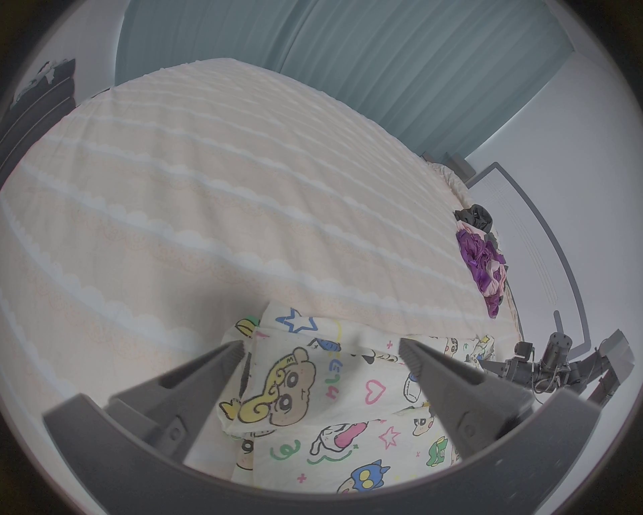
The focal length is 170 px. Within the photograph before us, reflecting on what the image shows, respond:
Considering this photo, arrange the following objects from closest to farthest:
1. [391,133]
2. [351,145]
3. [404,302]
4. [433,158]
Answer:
[404,302] → [351,145] → [391,133] → [433,158]

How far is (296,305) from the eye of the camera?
5.79 inches

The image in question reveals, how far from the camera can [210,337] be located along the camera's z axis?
10.4 centimetres

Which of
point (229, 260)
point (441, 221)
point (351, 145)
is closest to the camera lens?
point (229, 260)

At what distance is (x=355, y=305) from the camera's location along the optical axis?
177 millimetres

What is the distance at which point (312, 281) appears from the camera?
0.166 m

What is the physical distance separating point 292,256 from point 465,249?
0.600m

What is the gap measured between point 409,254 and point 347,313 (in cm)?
18.1

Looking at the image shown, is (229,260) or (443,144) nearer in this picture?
(229,260)

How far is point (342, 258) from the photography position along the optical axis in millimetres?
199

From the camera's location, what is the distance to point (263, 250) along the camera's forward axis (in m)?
0.156

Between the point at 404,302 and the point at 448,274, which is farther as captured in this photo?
the point at 448,274

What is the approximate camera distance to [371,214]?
0.278m

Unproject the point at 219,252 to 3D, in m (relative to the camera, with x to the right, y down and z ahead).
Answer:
(-0.086, -0.004, 0.135)

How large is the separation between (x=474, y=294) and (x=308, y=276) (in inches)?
19.60

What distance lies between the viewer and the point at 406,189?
1.478 feet

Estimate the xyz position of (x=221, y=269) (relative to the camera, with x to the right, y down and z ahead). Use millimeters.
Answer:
(-81, 9, 130)

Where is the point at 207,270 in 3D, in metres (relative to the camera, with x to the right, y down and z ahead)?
(-0.090, 0.010, 0.124)

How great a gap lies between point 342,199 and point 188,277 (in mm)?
224

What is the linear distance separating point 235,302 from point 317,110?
2.066ft

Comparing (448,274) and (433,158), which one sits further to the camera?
(433,158)

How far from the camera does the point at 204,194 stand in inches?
5.96

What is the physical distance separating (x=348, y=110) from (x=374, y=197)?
73.6 centimetres
